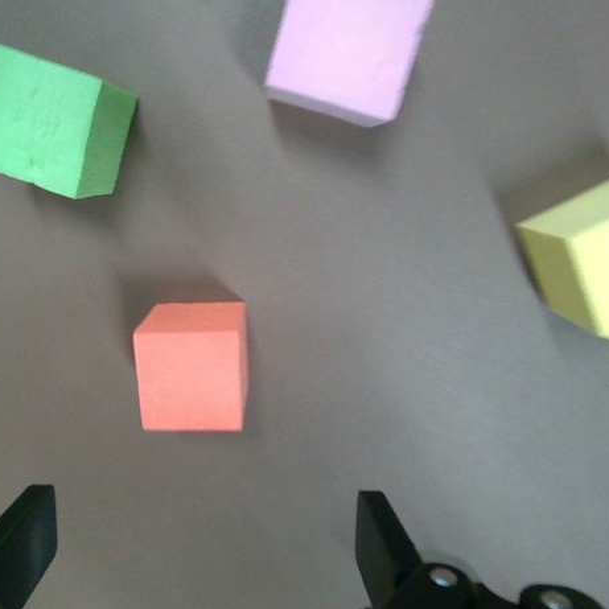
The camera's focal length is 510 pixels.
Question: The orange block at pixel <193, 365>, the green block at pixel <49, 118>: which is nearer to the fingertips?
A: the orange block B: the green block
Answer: A

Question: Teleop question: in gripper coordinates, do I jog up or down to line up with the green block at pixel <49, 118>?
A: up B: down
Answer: A

